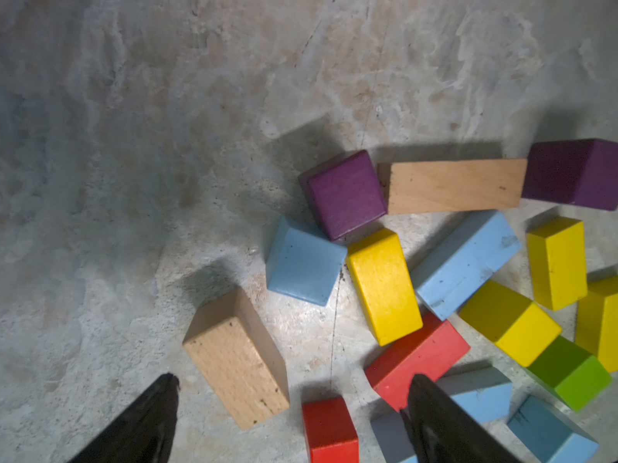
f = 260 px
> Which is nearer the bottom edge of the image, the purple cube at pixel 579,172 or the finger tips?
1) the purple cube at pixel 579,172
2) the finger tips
2
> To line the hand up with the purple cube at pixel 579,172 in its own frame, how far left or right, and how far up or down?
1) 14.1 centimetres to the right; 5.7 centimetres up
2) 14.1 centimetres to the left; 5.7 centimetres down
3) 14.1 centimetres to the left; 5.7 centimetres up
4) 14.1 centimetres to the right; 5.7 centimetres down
1
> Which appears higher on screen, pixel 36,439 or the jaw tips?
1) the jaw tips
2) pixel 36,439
1
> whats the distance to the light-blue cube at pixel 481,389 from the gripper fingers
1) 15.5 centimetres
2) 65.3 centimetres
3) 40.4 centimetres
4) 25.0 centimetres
1
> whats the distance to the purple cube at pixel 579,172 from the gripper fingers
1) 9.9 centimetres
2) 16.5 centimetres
2
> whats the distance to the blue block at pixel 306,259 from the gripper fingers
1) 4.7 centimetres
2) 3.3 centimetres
1
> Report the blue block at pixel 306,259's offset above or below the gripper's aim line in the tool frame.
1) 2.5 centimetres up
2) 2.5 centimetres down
1
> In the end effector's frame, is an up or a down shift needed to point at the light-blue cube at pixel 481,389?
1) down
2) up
1
